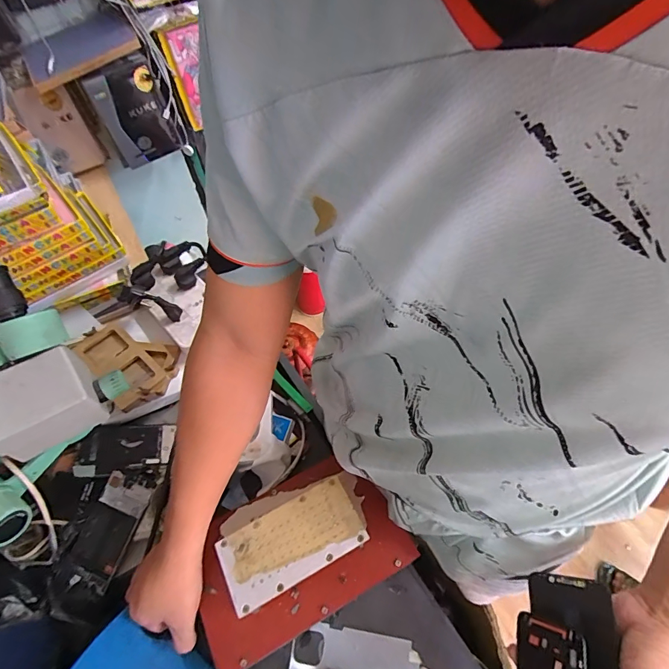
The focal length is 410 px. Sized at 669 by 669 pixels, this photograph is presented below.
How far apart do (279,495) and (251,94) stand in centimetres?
42.8

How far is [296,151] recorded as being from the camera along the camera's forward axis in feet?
0.74

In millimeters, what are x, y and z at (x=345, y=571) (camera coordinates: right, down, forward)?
(13, 284, 495)

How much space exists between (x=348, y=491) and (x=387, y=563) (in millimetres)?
100

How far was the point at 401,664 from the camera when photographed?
500mm

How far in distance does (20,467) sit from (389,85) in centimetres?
57.3

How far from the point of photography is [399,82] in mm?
179

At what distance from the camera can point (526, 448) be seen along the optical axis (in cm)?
25.1

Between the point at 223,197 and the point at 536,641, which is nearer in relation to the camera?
the point at 223,197

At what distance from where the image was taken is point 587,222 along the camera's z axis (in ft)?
0.54

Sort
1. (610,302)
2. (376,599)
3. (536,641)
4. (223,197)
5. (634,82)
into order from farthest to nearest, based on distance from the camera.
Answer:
(376,599) > (536,641) > (223,197) > (610,302) > (634,82)

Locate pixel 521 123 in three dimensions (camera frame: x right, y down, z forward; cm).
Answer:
(7.3, -8.3, 16.0)

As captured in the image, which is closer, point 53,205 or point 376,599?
point 376,599

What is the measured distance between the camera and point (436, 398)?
0.28 metres

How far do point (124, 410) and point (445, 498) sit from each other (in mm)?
480

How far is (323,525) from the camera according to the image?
0.48 m

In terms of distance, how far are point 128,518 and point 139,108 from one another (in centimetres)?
85.6

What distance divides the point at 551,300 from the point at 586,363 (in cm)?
3.4

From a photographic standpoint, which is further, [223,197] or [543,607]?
[543,607]

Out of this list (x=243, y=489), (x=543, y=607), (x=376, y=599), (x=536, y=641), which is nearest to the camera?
(x=536, y=641)

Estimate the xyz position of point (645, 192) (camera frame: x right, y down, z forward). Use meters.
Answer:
(0.114, -0.052, 0.150)

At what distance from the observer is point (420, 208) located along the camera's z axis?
197mm

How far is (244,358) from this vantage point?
1.343 ft
